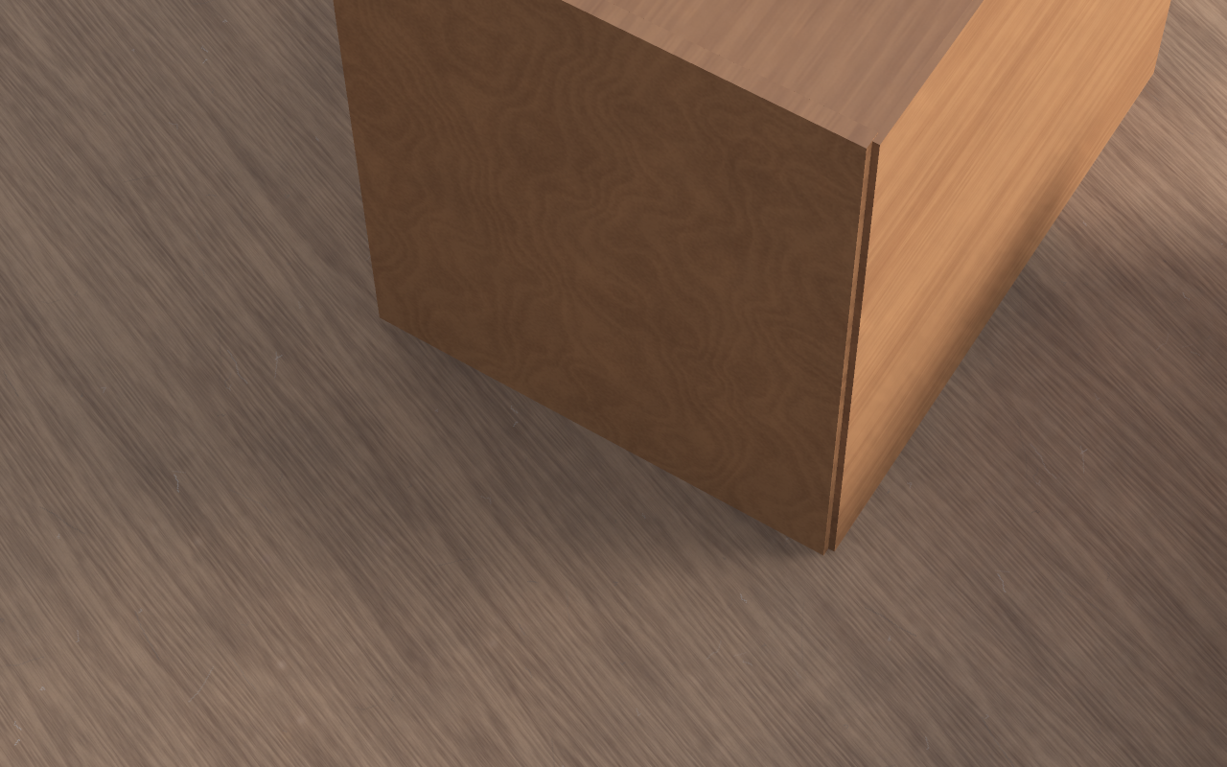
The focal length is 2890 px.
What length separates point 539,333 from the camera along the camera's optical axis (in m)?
1.423

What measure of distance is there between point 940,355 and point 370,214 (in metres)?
0.292

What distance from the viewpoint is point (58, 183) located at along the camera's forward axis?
1559 mm

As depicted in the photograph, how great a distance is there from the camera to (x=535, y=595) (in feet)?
4.672

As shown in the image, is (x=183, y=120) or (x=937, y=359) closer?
(x=937, y=359)

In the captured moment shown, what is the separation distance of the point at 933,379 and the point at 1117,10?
20.4 centimetres

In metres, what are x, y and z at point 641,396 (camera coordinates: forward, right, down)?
(1.414, 0.014, 0.006)

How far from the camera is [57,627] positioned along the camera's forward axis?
4.651ft

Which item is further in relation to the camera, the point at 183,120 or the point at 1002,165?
the point at 183,120

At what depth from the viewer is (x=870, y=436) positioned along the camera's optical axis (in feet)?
4.544

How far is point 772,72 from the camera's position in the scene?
1.168 metres

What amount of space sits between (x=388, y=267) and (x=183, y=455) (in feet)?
0.466

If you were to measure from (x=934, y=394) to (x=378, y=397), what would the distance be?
11.19 inches

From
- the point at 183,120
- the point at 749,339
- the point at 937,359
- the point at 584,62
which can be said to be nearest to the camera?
the point at 584,62

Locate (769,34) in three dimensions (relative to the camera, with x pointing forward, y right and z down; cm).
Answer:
(117.8, 6.3, -14.2)

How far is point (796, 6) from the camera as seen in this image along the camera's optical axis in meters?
1.185

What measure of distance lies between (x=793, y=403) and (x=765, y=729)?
16.4 cm

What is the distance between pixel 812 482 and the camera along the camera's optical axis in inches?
54.44

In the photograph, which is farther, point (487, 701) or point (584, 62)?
point (487, 701)

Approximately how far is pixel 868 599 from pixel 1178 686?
0.155m

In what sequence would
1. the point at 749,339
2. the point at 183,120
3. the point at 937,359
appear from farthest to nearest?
the point at 183,120, the point at 937,359, the point at 749,339

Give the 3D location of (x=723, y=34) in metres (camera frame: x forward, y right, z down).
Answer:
(1.178, 0.045, -0.142)

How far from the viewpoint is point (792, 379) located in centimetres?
131.8
